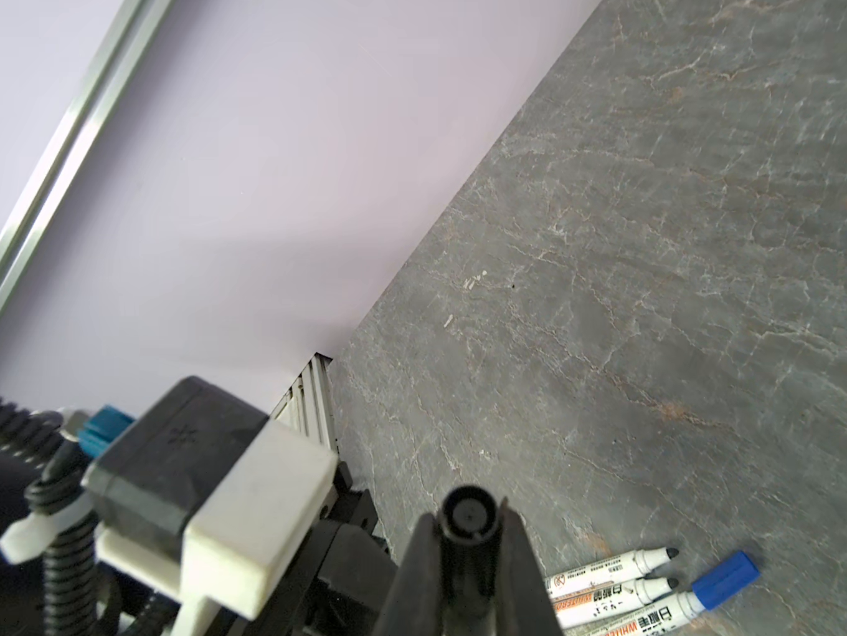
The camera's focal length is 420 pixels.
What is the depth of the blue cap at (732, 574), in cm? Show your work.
Actual size ≈ 3.4 cm
Edge pixels: (699, 599), (751, 561)
Size in the image = √((751 - 699)² + (599 - 561)²) = 64 px
Distance = focal length × actual size / size in the image = 420 × 3.4 / 64 = 22.3 cm
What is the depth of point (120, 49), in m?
0.42
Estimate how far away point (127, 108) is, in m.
0.46
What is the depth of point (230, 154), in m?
0.52
